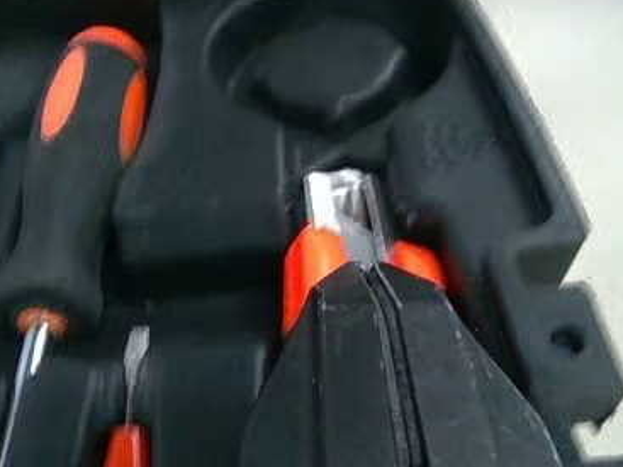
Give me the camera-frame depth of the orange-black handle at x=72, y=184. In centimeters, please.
Approx. 13.4cm.

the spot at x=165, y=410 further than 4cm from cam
Yes.

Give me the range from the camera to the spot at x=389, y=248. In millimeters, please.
Approx. 124mm.

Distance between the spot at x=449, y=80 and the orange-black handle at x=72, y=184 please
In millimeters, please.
Approx. 81mm.

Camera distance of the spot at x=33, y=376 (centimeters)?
Approx. 11.0cm.

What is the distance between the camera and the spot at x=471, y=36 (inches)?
Approx. 5.8in.

